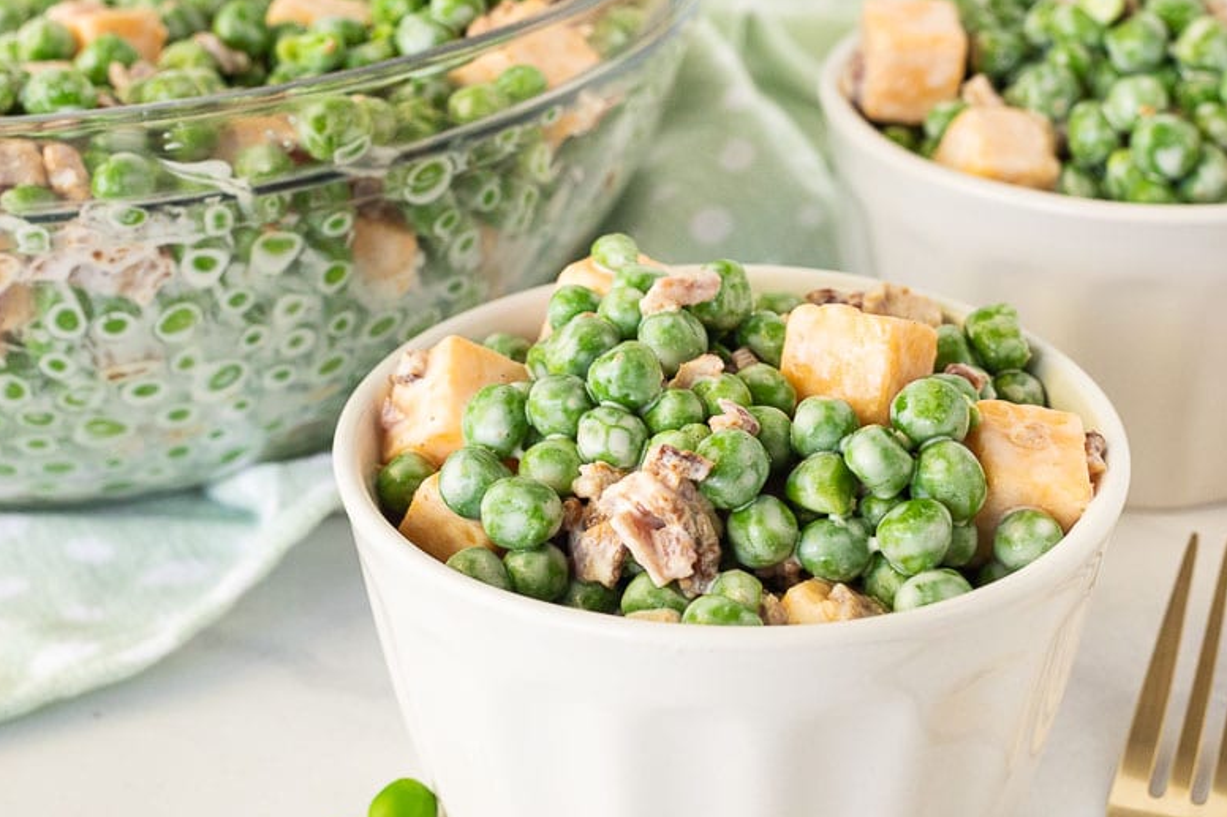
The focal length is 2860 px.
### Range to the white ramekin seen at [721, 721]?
37.2 cm

